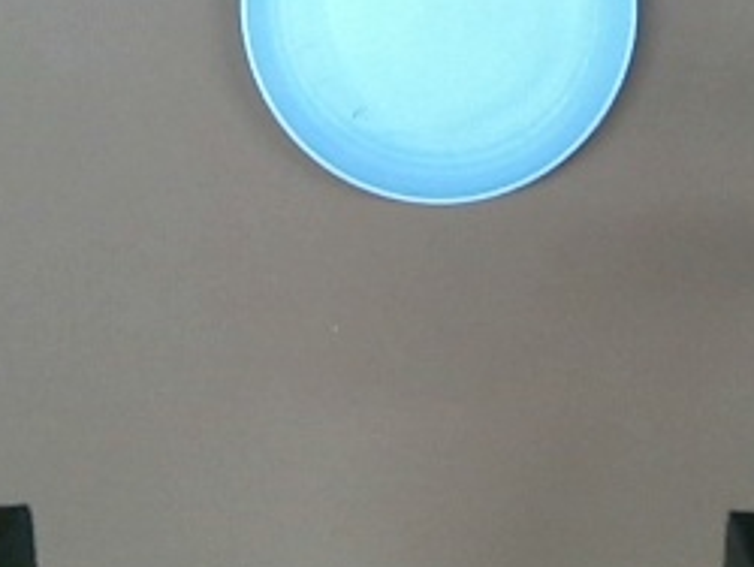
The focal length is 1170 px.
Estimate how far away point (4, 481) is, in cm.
67.0
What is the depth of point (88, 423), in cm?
66.1
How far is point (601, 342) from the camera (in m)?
0.64
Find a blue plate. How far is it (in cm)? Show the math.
Pixel: (435, 4)
Endpoints: (239, 6), (640, 6)
Size in the image = 640 - 239 = 401 px
Real size ~ 20.1 cm
Distance = focal length * real size / size in the image = 1170 * 20.1 / 401 = 58.6 cm
